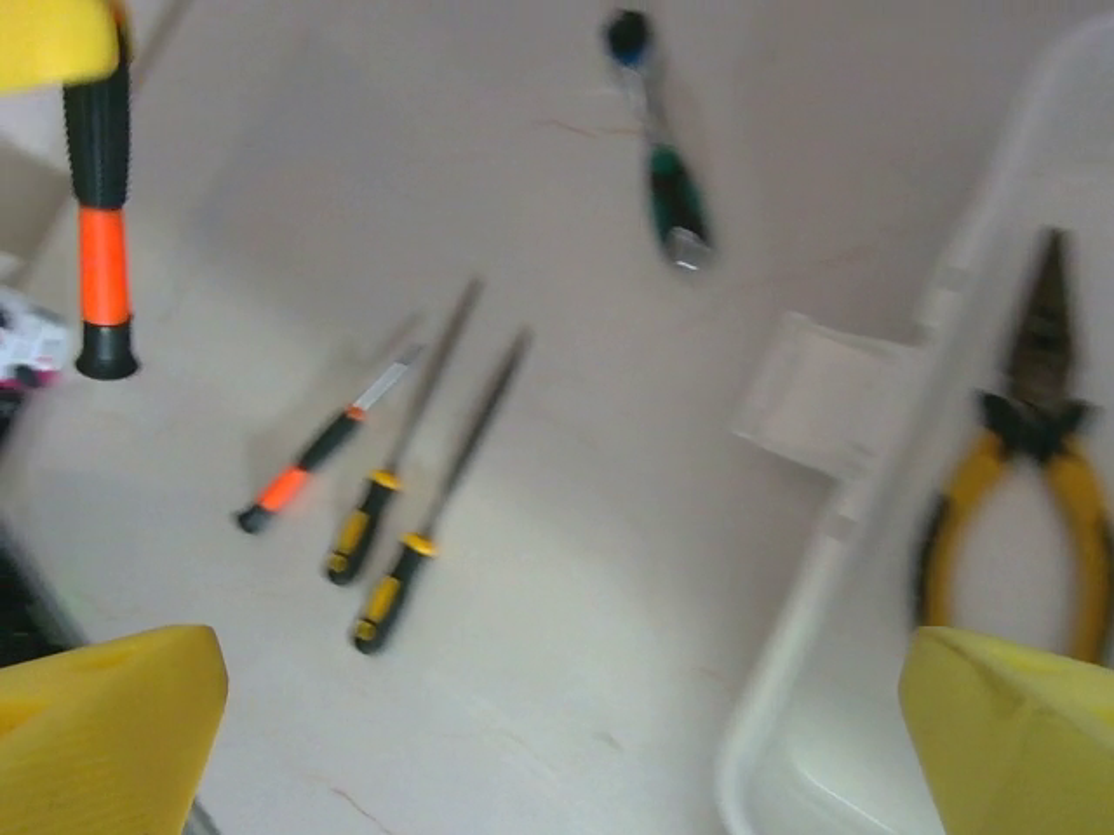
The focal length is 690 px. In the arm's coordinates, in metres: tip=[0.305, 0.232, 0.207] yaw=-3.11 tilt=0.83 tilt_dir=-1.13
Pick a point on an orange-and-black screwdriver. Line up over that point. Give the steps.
Orange-and-black screwdriver: at (101, 227)
Where the gripper would land: (759, 632)
Error right in the image ≈ -0.129 m
Error up in the image ≈ 0.099 m
Image right, in the arm's axes = (cos(yaw), sin(yaw)) = (cos(-3.11), sin(-3.11)) = (-1.000, -0.032)
Image up, in the arm's axes = (-sin(yaw), cos(yaw)) = (0.032, -1.000)
Move = error right · image right + error up · image up = -0.129 · (-1.000, -0.032) + 0.099 · (0.032, -1.000) = (0.132, -0.095) m
Target = tip + move = (0.305, 0.232) + (0.132, -0.095) = (0.437, 0.137) m
Length of the move = √(0.132² + (-0.095)²) = 0.163 m
Lined up before moving (within 0.02 m)? 0.163 ≥ 0.02, so no
